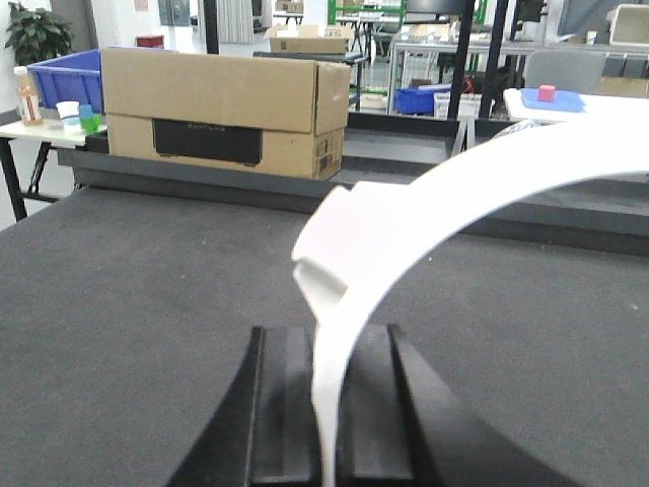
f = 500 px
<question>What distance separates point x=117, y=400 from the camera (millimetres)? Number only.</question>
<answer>575</answer>
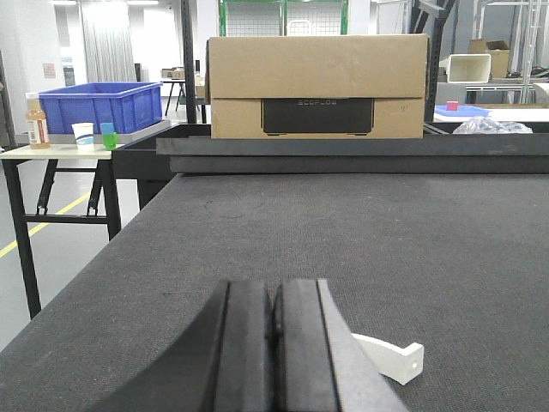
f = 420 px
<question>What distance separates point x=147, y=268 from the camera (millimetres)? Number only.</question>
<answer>525</answer>
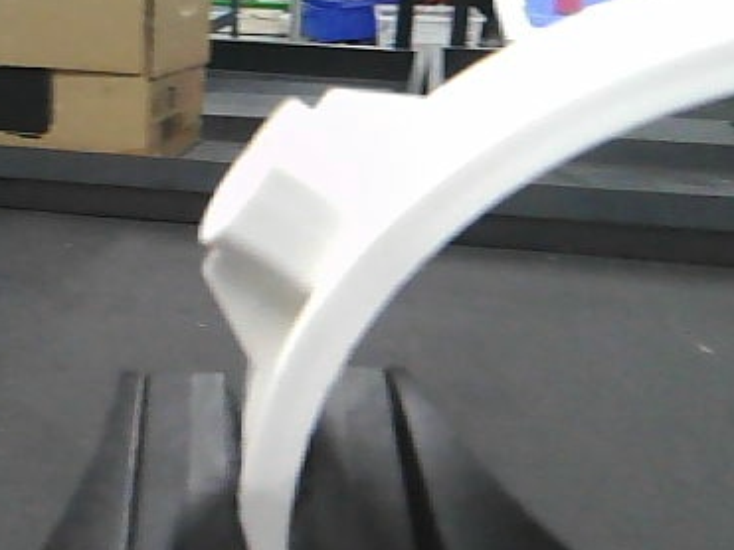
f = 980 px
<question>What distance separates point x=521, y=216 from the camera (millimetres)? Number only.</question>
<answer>1063</answer>
